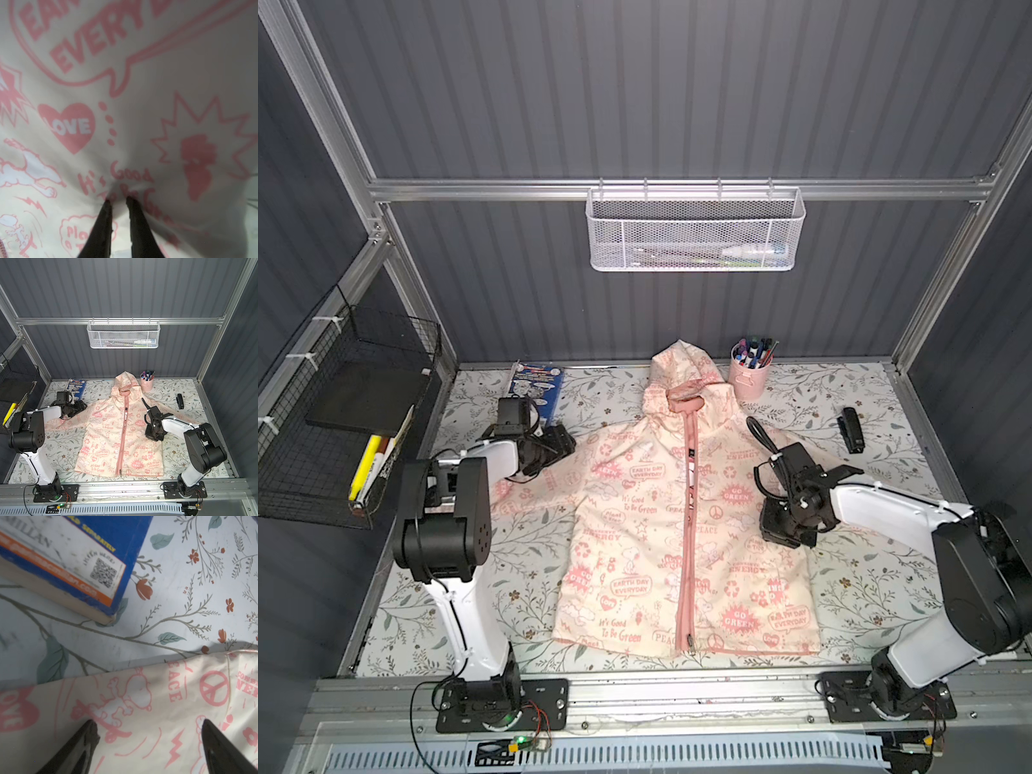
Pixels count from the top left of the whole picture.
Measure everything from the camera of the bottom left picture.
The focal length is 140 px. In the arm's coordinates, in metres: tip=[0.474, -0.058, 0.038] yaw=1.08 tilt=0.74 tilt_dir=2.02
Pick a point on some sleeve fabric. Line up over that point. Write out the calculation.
Sleeve fabric: at (165, 695)
Where the gripper would land: (138, 718)
Offset right in the picture ≈ 0.023 m
Offset up in the picture ≈ 0.014 m
Picture right, in the arm's axes = (cos(yaw), sin(yaw)) = (cos(1.08), sin(1.08)) = (0.471, 0.882)
Picture up, in the arm's axes = (-sin(yaw), cos(yaw)) = (-0.882, 0.471)
Move = offset right × picture right + offset up × picture up = 0.023 × (0.471, 0.882) + 0.014 × (-0.882, 0.471) = (-0.002, 0.027) m
New position = tip + move = (0.474, -0.058) + (-0.002, 0.027) = (0.472, -0.031) m
Length of the move = √((-0.002)² + 0.027²) = 0.027 m
Already lined up (within 0.02 m)? 0.027 ≥ 0.02, so no
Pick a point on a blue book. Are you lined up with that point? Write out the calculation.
Blue book: at (52, 561)
Where the gripper would land: (138, 718)
Offset right in the picture ≈ -0.057 m
Offset up in the picture ≈ 0.085 m
Picture right, in the arm's axes = (cos(yaw), sin(yaw)) = (cos(1.08), sin(1.08)) = (0.471, 0.882)
Picture up, in the arm's axes = (-sin(yaw), cos(yaw)) = (-0.882, 0.471)
Move = offset right × picture right + offset up × picture up = -0.057 × (0.471, 0.882) + 0.085 × (-0.882, 0.471) = (-0.102, -0.010) m
New position = tip + move = (0.474, -0.058) + (-0.102, -0.010) = (0.372, -0.068) m
Length of the move = √((-0.102)² + (-0.010)²) = 0.102 m
Lined up (within 0.02 m)? 0.102 ≥ 0.02, so no
